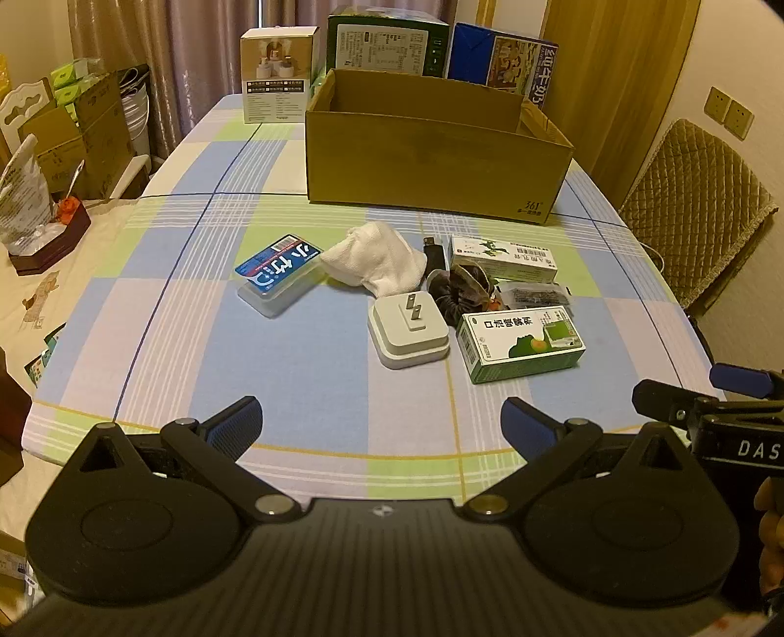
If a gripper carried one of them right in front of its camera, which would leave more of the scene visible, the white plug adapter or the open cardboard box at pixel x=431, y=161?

the white plug adapter

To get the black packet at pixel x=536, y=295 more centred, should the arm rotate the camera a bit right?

yes

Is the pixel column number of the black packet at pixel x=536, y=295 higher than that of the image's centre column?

yes

